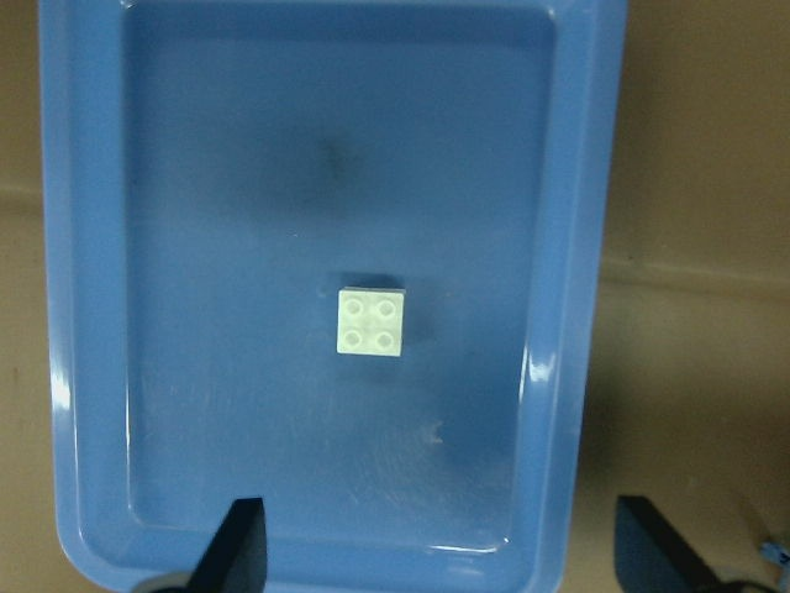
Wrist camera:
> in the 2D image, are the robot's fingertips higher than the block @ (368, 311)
No.
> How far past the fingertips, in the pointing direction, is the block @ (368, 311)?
12.7 cm.
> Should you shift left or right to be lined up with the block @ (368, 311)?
Left.
